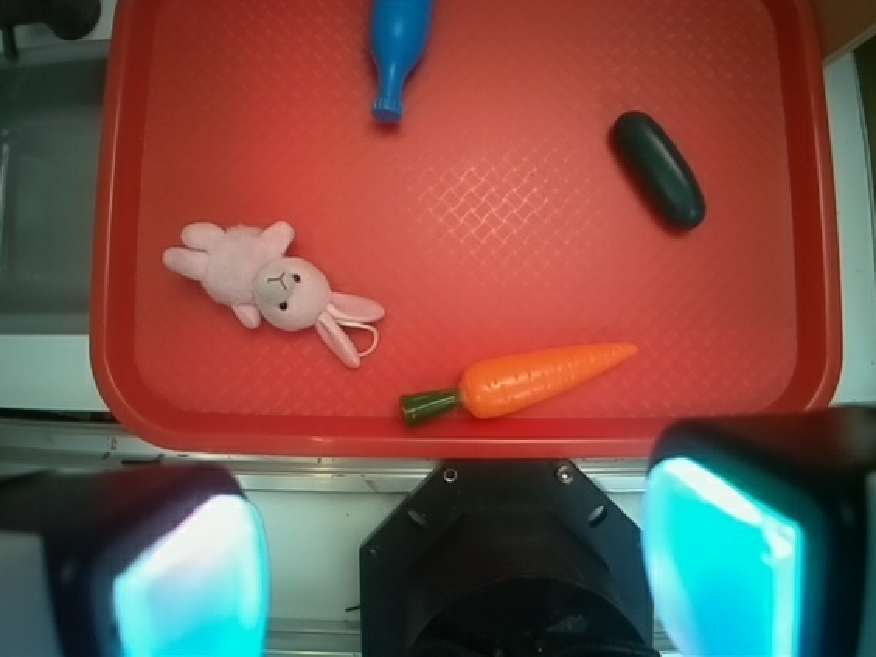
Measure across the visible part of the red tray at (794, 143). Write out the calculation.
True size ~ 41.7 cm
Edge pixels: (98, 189), (831, 189)
Apparent size = 831 - 98 = 733 px
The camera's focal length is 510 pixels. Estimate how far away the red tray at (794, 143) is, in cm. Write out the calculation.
Distance from the camera = focal length * true size / apparent size = 510 * 41.7 / 733 = 29.0 cm
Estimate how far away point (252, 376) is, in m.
0.284
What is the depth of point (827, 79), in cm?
30.4
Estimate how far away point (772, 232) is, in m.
0.292
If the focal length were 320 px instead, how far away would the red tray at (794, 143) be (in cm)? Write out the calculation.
Distance from the camera = focal length * true size / apparent size = 320 * 41.7 / 733 = 18.2 cm
